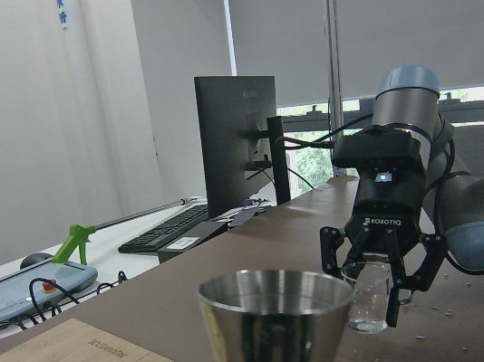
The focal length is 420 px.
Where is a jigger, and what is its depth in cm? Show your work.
Location: (270, 359)
Endpoints: (213, 352), (335, 352)
Apparent size = 335 - 213 = 122 px
Real size ≈ 6.6 cm
Depth = focal length × real size / apparent size = 420 × 6.6 / 122 = 22.7 cm
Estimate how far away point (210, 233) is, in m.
1.099
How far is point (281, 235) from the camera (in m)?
0.902
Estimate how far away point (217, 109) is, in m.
0.966
